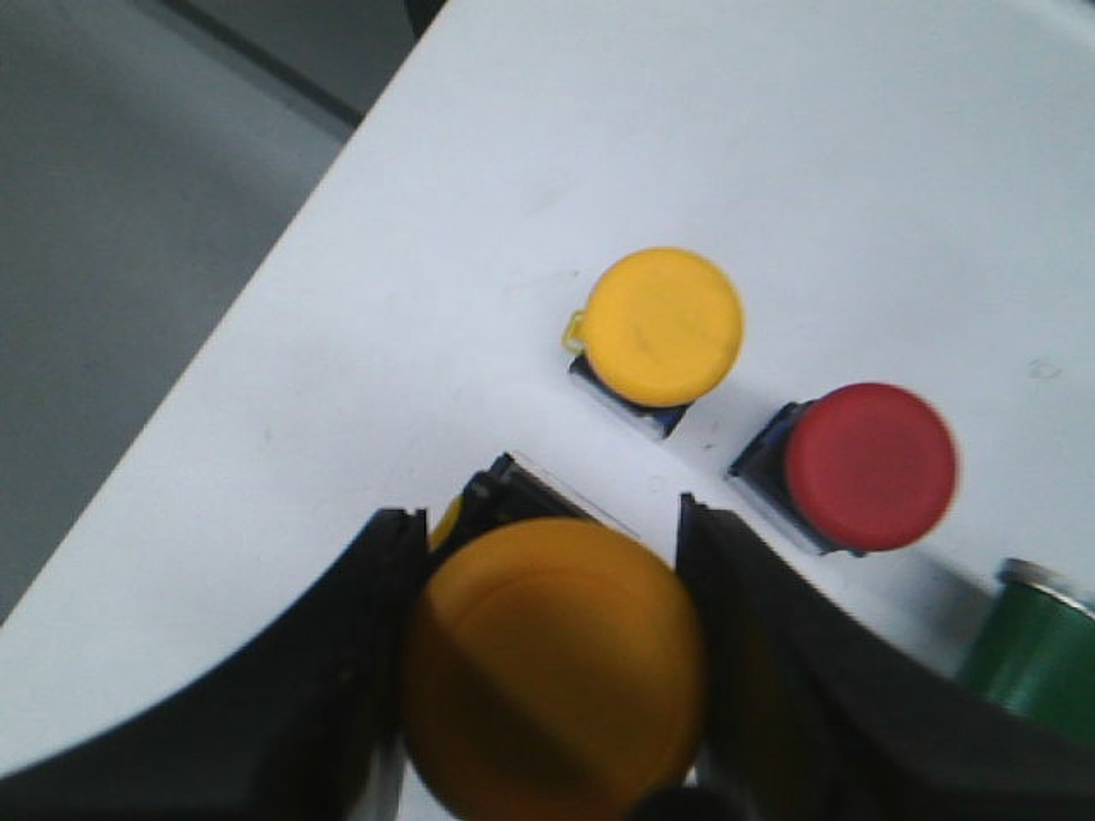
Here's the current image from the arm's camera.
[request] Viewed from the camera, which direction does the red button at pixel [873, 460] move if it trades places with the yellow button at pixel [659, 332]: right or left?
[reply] Left.
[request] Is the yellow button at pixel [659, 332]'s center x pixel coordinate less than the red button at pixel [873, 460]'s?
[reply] Yes.
